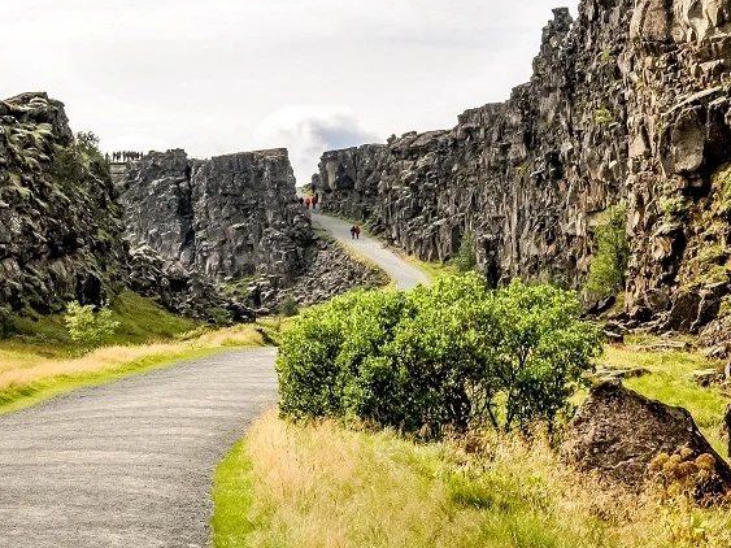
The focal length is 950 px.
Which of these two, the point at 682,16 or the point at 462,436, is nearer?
the point at 462,436

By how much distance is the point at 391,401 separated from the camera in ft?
81.5

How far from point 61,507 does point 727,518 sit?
11.2 m

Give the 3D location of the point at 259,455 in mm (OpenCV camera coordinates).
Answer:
(-2370, 4016, 21446)

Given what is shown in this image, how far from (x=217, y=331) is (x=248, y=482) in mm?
57256

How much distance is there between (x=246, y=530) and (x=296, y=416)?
11.2 metres

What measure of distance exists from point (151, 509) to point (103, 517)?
1.08 meters

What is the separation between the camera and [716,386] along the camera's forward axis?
115ft

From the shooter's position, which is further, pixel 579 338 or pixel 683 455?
pixel 579 338

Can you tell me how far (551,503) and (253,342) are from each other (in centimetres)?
5629

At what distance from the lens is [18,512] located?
54.4 ft

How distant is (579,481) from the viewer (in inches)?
694

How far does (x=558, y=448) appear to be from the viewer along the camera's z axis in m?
20.1

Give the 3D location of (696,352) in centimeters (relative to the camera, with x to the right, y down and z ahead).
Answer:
(1655, 390, 4768)

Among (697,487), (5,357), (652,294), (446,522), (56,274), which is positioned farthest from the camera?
(56,274)

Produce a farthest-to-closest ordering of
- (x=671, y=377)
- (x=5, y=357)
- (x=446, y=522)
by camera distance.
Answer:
(x=5, y=357) → (x=671, y=377) → (x=446, y=522)

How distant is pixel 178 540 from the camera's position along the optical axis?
15.2 metres

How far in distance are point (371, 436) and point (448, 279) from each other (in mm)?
5921

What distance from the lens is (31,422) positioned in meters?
29.0

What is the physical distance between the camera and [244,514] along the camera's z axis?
16.9 m

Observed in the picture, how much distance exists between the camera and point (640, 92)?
254 feet

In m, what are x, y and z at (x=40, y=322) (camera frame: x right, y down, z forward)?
(-24.28, 3.60, 71.42)

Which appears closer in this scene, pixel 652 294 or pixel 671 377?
pixel 671 377
